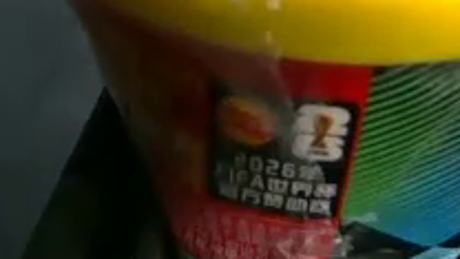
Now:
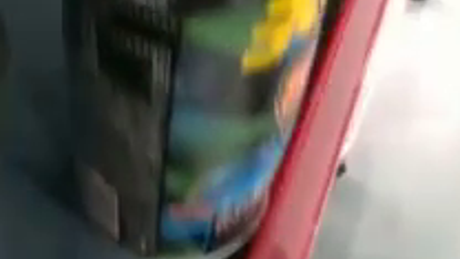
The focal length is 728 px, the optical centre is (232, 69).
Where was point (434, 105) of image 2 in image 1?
hidden
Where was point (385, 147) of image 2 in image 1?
hidden
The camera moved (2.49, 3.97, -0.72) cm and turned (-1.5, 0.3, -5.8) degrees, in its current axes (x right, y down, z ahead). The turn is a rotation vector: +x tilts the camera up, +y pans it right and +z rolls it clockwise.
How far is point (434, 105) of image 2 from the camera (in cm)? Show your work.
In image 1: hidden, so can't triangulate
Depth by eye ~ 142.0 cm
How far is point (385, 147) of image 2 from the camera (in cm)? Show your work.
In image 1: hidden, so can't triangulate
Depth by eye ~ 134.9 cm
